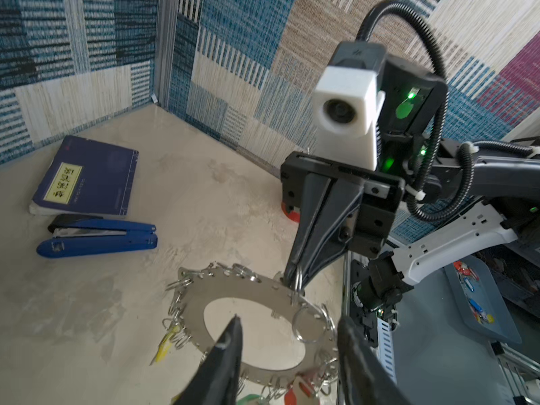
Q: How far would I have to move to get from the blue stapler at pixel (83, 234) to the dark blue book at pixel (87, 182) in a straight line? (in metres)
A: They're about 0.124 metres apart.
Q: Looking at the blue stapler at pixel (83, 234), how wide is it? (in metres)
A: 0.060 metres
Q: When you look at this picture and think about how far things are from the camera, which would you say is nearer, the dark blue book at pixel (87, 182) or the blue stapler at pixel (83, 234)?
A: I'd say the blue stapler.
